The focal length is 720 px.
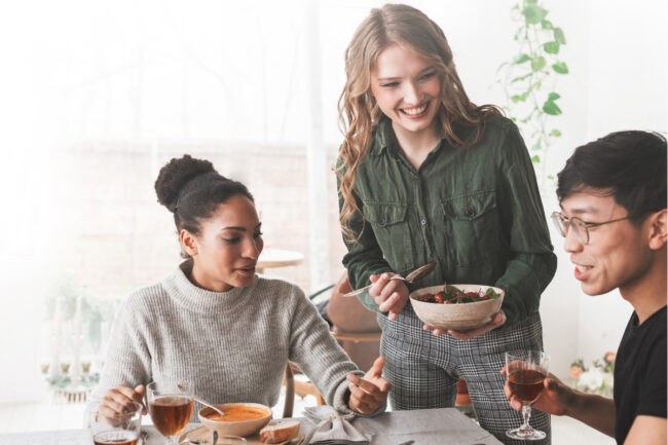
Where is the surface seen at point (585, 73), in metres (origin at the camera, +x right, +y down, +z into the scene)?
(1.49, -0.88, 4.26)

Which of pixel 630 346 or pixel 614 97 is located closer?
pixel 630 346

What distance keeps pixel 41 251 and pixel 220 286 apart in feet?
9.32

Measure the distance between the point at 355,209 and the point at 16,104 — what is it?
313 centimetres

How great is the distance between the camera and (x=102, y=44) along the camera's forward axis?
14.9ft

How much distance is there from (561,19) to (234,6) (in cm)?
202

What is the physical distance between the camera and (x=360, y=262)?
2.04 m

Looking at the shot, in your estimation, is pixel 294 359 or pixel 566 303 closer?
pixel 294 359

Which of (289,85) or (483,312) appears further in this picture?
(289,85)

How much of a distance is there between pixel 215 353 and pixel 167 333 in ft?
0.44

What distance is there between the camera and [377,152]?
6.40 ft

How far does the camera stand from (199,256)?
196 centimetres

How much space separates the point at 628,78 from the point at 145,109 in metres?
2.90

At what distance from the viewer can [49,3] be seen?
174 inches

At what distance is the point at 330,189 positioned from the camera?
4.87 metres

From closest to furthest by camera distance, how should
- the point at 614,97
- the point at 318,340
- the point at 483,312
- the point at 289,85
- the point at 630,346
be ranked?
the point at 630,346 → the point at 483,312 → the point at 318,340 → the point at 614,97 → the point at 289,85

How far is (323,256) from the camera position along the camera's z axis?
4848mm

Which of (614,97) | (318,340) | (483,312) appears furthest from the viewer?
(614,97)

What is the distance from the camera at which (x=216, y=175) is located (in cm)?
203

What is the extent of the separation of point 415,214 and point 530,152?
2573 millimetres

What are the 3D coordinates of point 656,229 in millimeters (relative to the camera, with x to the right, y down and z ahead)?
(541, 12, 1211)

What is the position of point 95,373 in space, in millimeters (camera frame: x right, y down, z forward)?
(-1518, 960, 4578)

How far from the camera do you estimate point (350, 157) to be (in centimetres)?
198
